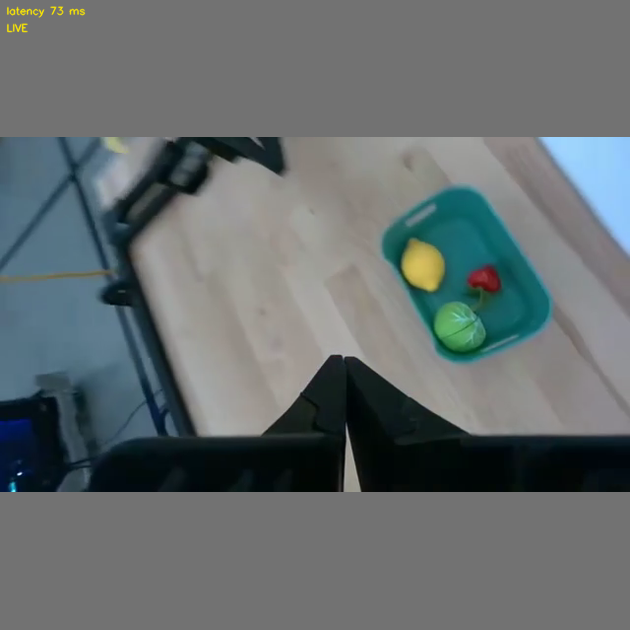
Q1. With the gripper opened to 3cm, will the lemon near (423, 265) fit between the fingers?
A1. No

